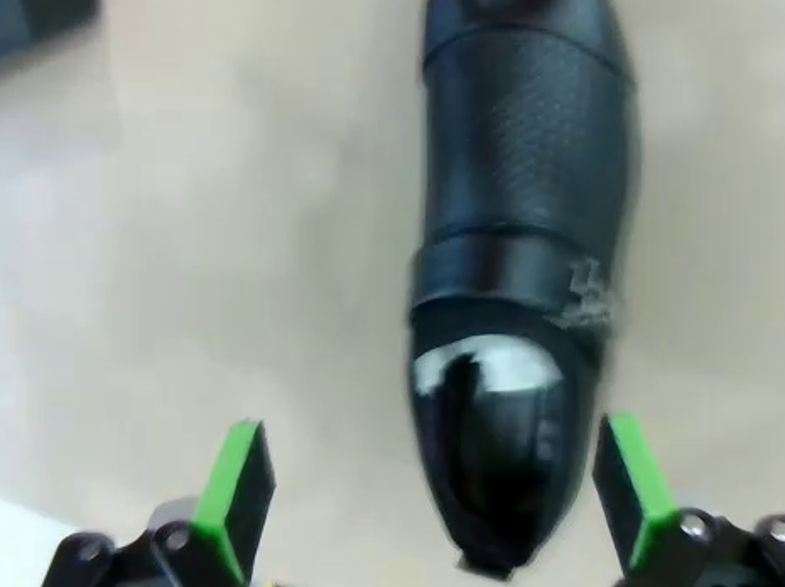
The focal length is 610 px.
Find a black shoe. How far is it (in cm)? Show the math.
Location: (529, 76)
Endpoints: (423, 227), (619, 237)
Apparent size = √((619 − 423)² + (237 − 227)²) = 196 px
True size ≈ 7.4 cm
Depth = focal length × true size ÷ apparent size = 610 × 7.4 ÷ 196 = 23.0 cm
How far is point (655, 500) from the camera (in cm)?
9.9
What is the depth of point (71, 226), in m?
0.368
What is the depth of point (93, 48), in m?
0.322
